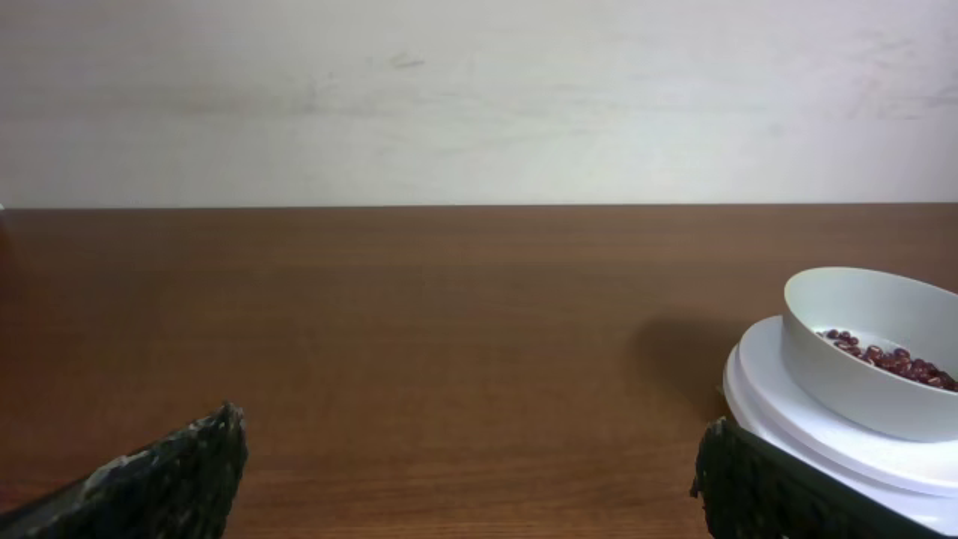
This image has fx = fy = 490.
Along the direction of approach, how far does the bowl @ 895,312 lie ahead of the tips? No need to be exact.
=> 8 inches.
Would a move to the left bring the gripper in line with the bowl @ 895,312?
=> No.
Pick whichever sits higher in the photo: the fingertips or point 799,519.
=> The fingertips.
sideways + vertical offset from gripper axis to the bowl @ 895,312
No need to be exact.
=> Right 11 inches, down 4 inches.
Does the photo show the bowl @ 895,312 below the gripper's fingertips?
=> No.
